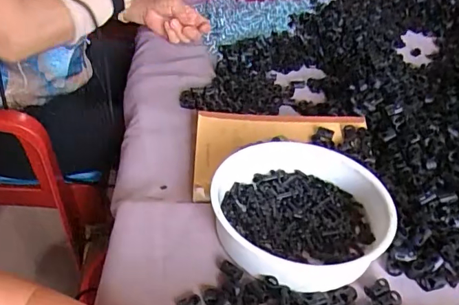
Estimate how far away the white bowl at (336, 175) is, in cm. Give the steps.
Edge pixels: (212, 212), (396, 212)
Physical span ≈ 17.5 cm
Span in the image = 396 - 212 = 184 px
Focal length ≈ 450 px
Depth = focal length * physical span / span in the image = 450 * 17.5 / 184 = 42.8 cm
